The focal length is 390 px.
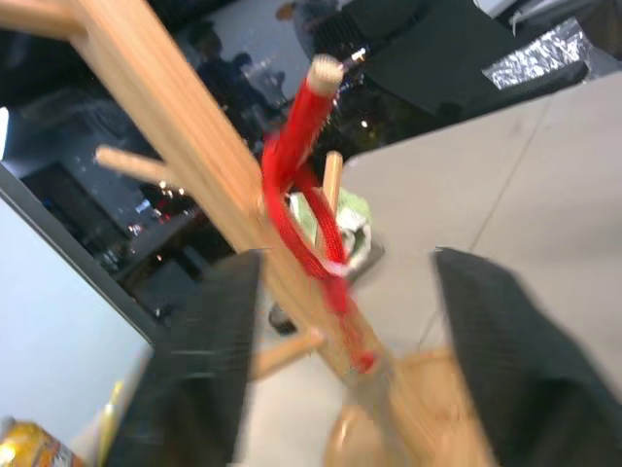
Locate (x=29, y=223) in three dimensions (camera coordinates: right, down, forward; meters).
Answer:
(-0.540, -0.022, 0.726)

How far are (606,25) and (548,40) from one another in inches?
9.18

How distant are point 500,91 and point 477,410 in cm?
100.3

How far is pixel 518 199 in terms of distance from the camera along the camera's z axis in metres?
0.397

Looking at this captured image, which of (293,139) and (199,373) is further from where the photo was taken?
(293,139)

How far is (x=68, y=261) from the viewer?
76.1cm

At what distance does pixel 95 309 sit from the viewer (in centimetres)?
77.6

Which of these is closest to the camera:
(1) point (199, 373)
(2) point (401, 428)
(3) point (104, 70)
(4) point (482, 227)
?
(1) point (199, 373)

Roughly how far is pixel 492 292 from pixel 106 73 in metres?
0.152

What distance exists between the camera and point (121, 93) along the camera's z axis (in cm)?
14.6

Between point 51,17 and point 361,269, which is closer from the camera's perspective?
point 51,17

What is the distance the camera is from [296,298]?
172 millimetres

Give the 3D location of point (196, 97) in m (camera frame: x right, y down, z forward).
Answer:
(-0.044, -0.053, 0.147)

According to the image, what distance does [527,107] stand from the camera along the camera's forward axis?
0.568 m

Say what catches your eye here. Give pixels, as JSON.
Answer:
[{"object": "keychain", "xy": [309, 219]}]

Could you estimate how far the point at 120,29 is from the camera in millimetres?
130

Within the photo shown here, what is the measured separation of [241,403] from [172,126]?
10.7 centimetres

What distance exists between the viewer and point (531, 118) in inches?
21.02
